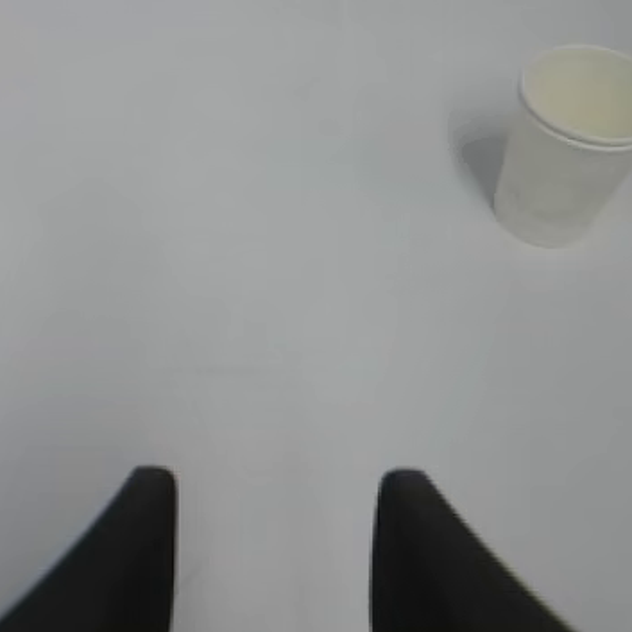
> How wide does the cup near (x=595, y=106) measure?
6.2 centimeters
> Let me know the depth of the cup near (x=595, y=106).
45.1 centimeters
